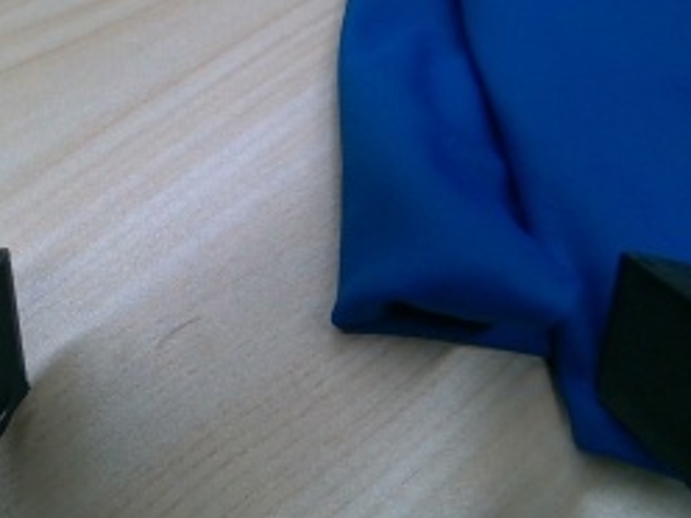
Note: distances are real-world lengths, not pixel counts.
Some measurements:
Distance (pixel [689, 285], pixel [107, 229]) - 4 in
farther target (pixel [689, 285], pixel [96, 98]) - pixel [96, 98]
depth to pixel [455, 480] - 4 in
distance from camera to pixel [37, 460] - 4 in
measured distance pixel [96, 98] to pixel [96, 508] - 3 in
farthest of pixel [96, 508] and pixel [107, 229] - pixel [107, 229]
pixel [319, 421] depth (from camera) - 4 in
